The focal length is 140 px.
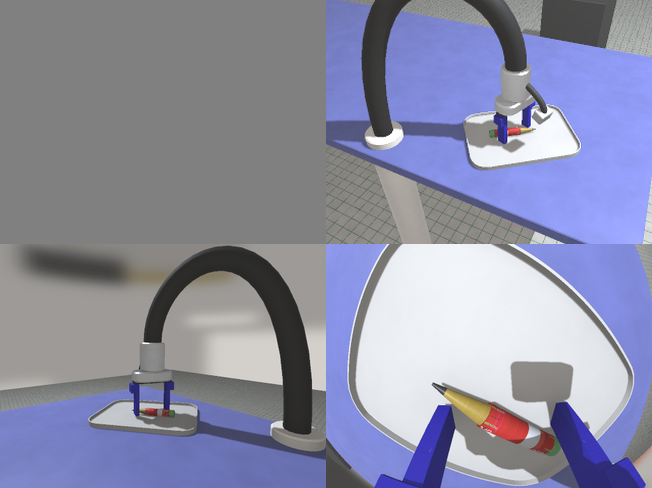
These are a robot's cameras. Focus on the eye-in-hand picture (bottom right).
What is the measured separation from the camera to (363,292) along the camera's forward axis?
0.208ft

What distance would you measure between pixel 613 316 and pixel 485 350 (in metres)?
0.110

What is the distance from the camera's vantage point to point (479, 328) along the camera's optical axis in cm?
8.1

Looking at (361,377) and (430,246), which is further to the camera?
(361,377)

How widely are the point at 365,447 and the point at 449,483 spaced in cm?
15.8

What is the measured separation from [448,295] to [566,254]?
0.087 meters

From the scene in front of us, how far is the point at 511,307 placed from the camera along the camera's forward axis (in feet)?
0.252

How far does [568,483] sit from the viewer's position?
0.163 metres

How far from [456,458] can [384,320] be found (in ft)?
0.472

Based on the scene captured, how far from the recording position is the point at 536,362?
87 millimetres

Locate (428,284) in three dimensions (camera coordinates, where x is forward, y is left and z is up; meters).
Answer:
(0.072, 0.039, 0.052)

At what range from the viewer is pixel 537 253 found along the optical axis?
67mm

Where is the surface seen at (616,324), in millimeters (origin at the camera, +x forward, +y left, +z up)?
(79, -106, 36)

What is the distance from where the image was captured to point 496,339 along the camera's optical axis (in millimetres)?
83

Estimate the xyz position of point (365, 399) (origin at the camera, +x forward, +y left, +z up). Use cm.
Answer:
(10.1, 12.8, -3.3)

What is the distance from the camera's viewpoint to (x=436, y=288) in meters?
0.073

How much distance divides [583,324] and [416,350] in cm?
11.6

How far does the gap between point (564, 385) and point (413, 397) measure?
11.8 centimetres

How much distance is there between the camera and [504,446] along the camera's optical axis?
0.113m
